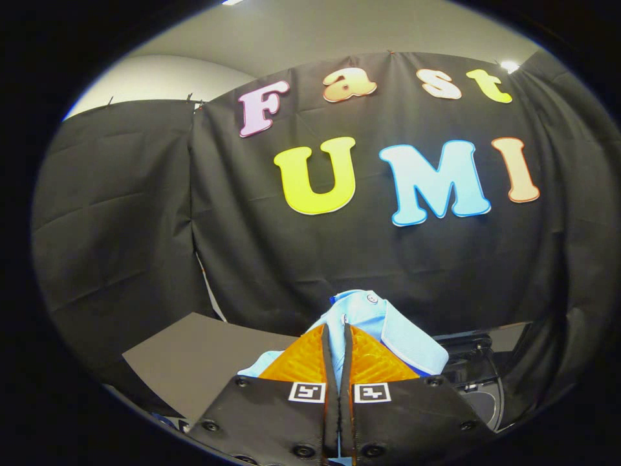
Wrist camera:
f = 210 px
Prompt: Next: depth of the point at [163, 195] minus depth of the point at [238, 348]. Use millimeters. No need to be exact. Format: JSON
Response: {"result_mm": 439}

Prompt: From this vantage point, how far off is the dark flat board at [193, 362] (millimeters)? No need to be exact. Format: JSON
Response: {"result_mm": 284}

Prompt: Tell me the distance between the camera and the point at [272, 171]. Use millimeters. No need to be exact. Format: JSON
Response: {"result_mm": 846}

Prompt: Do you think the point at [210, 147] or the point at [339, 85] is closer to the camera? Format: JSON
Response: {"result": "point at [339, 85]"}

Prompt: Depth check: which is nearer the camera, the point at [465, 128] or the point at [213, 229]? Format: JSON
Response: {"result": "point at [465, 128]"}

